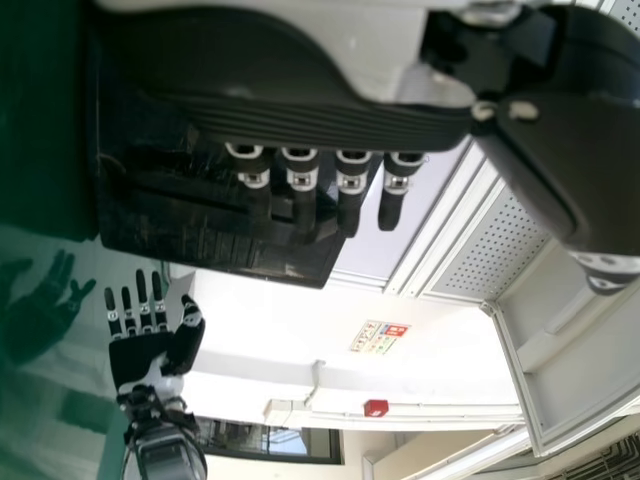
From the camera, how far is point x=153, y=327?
Approx. 14.8 inches
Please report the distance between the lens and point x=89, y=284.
Approx. 13.4 inches
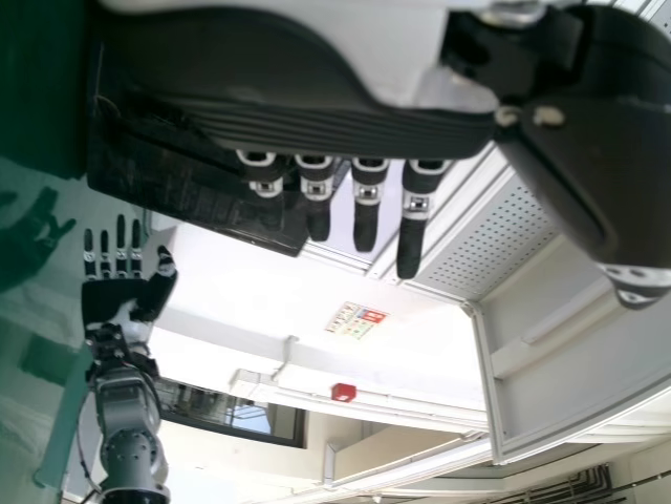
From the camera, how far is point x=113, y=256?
Approx. 15.9 inches
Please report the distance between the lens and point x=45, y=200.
Approx. 11.2 inches
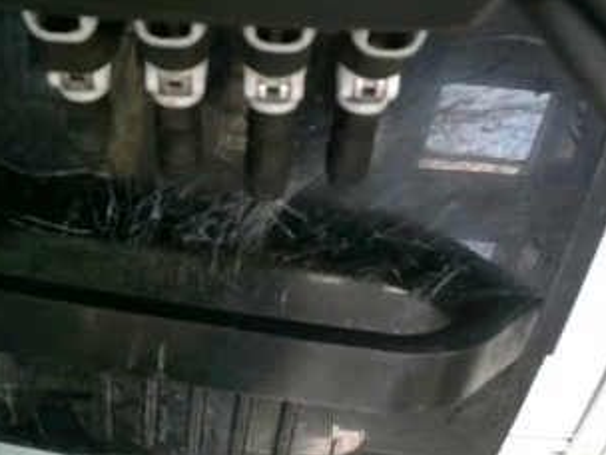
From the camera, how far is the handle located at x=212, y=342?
Approx. 8.3 inches
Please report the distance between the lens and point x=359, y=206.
Approx. 8.1 inches
